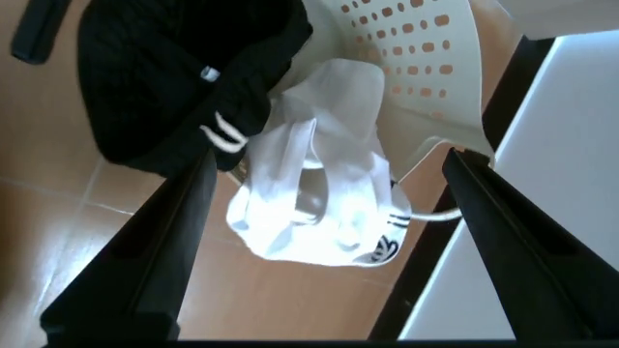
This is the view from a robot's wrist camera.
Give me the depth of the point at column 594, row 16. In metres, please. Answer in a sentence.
Measured from the camera, the point at column 594, row 16 is 0.719 m away.
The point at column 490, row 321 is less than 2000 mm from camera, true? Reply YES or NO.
YES
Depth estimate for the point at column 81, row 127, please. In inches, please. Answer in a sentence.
The depth of the point at column 81, row 127 is 21.7 in.
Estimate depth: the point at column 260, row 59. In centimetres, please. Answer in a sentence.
Relative to the camera, the point at column 260, row 59 sits at a depth of 29.5 cm.
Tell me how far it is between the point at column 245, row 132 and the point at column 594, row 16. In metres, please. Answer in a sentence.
Between the point at column 245, row 132 and the point at column 594, row 16, the distance is 0.886 m.
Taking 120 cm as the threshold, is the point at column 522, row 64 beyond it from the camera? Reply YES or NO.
NO
